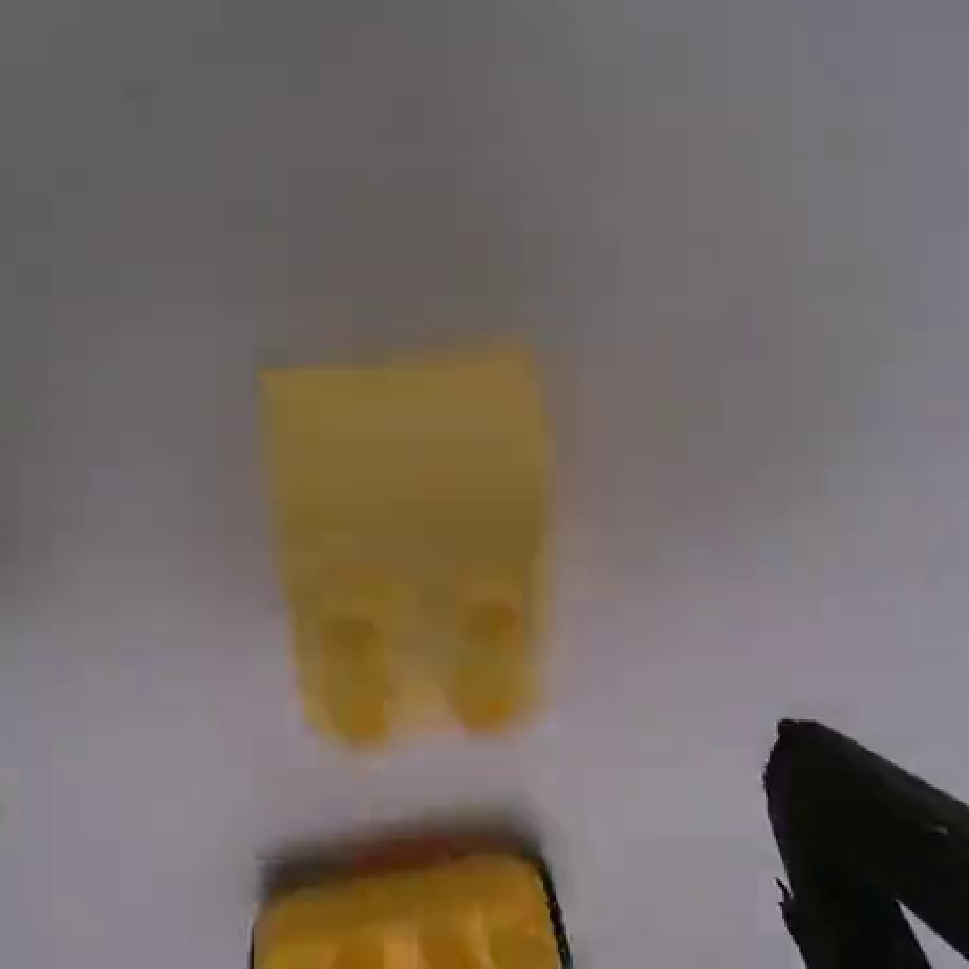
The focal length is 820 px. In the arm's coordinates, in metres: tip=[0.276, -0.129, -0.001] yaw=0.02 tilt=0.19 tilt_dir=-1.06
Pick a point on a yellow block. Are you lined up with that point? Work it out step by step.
Yellow block: at (407, 529)
Going straight down, the gripper lands at: (356, 587)
Gap right in the picture ≈ 0.006 m
Gap up in the picture ≈ 0.017 m
Picture right, in the arm's axes = (cos(yaw), sin(yaw)) = (cos(0.02), sin(0.02)) = (1.000, 0.020)
Picture up, in the arm's axes = (-sin(yaw), cos(yaw)) = (-0.020, 1.000)
Move = gap right * picture right + gap up * picture up = 0.006 * (1.000, 0.020) + 0.017 * (-0.020, 1.000) = (0.006, 0.017) m
New position = tip + move = (0.276, -0.129) + (0.006, 0.017) = (0.282, -0.112) m
Distance to move = sqrt(0.006^2 + 0.017^2) = 0.018 m
Lined up (within 0.02 m)? 0.018 < 0.02, so yes
